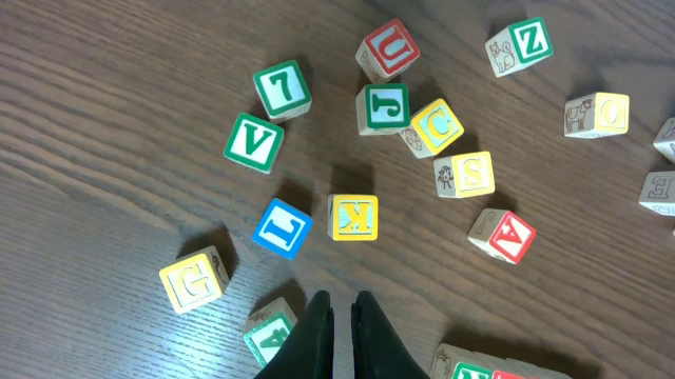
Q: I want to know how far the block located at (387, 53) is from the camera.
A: About 230 millimeters
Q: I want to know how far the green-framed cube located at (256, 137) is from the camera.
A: About 216 millimeters
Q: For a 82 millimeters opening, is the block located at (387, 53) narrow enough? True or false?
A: True
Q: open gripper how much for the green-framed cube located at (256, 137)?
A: About 31 millimeters
